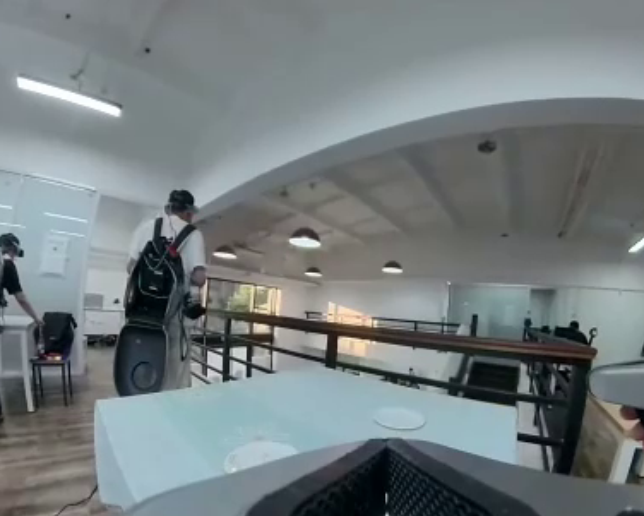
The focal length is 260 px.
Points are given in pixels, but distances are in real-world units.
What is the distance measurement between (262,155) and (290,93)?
648 mm

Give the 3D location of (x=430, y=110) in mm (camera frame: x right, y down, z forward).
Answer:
(552, -837, 1293)

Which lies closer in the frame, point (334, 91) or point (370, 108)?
point (370, 108)

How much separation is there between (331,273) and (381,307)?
1.847 meters

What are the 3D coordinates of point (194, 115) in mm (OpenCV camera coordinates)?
(-1816, -2011, 3485)

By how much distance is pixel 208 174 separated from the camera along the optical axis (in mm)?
3281

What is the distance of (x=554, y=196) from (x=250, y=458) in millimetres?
5469

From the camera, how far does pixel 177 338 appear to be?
148.5 cm

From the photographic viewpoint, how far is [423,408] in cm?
71.2

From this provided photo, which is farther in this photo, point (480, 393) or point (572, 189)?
point (572, 189)

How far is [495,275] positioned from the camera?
5.362 metres

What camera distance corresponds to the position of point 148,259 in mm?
1444

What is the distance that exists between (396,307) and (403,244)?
70.29 inches

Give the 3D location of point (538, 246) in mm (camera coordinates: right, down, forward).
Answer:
(5020, -519, 4841)

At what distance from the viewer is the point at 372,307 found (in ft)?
23.549

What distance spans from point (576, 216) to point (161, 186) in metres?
7.205

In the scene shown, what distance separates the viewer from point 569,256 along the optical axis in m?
4.335

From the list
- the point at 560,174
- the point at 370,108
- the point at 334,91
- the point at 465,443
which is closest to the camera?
the point at 465,443

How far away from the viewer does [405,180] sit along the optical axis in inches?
183.93

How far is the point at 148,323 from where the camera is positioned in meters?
1.382

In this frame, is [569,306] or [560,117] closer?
[560,117]

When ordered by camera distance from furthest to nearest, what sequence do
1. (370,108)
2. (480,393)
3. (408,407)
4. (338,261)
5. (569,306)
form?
(338,261)
(569,306)
(370,108)
(480,393)
(408,407)

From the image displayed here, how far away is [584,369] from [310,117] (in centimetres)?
232.7
